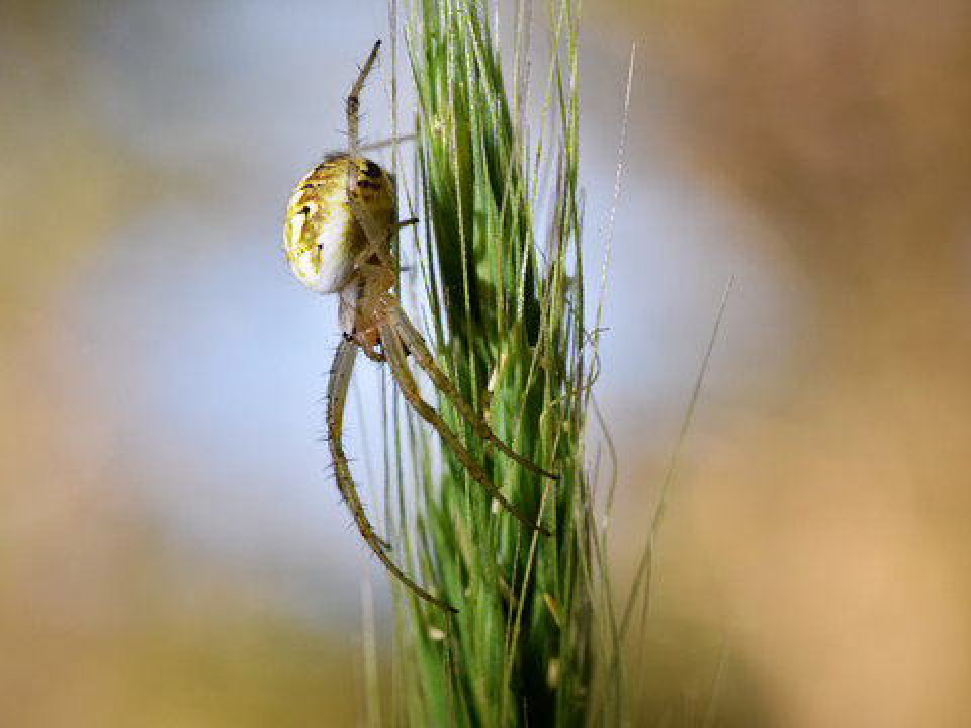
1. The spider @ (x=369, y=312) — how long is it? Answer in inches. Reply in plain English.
The estimated length of the spider @ (x=369, y=312) is 0.9 inches.
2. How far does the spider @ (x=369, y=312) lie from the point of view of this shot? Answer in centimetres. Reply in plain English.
The spider @ (x=369, y=312) appears at a camera distance of 6.7 centimetres.
